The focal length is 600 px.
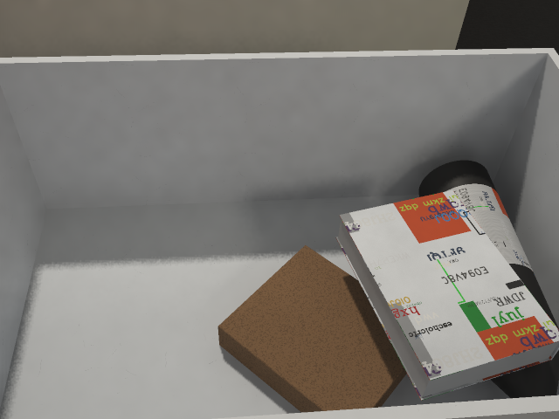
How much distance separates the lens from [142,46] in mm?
1035

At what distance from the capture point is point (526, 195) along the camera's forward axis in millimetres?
706

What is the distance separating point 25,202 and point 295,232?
1.044ft

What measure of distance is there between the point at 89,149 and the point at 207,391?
306 millimetres

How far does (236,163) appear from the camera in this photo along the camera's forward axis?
0.729 meters

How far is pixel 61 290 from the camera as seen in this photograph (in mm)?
678

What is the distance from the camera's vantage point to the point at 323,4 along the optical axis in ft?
3.281

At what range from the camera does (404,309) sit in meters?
0.532

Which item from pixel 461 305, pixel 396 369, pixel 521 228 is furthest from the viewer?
pixel 521 228

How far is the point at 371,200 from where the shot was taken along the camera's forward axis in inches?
31.08

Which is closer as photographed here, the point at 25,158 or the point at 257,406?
the point at 257,406

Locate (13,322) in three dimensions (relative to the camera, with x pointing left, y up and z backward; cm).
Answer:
(27.9, -11.9, -62.9)

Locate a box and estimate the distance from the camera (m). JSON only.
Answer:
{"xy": [314, 338], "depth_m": 0.604}

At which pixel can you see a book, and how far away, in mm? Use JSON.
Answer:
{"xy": [445, 293], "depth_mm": 546}

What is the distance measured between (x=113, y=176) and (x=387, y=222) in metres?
0.338

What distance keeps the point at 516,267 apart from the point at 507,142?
196mm

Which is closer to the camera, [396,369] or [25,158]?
[396,369]

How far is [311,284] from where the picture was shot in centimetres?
64.8

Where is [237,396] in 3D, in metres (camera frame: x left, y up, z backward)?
(0.043, -0.188, -0.601)
